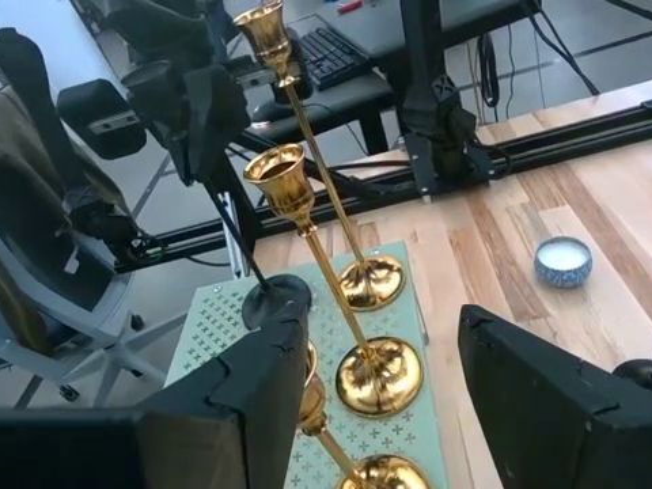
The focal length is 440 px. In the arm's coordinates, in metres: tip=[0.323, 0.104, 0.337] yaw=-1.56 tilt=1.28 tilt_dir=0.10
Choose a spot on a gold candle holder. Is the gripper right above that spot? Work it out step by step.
Gold candle holder: pixel (383, 470)
Spot straight below the gripper: below the image
Offset right in the image ≈ -0.043 m
Offset up in the image ≈ 0.051 m
Image right, in the arm's axes = (cos(yaw), sin(yaw)) = (cos(-1.56), sin(-1.56)) = (0.011, -1.000)
Image up, in the arm's axes = (-sin(yaw), cos(yaw)) = (1.000, 0.011)
Move = offset right * image right + offset up * image up = -0.043 * (0.011, -1.000) + 0.051 * (1.000, 0.011) = (0.051, 0.044) m
New position = tip + move = (0.323, 0.104) + (0.051, 0.044) = (0.374, 0.148) m
Length of the move = sqrt(0.051^2 + 0.044^2) = 0.067 m
Lined up (within 0.02 m)? 0.067 >= 0.02, so no
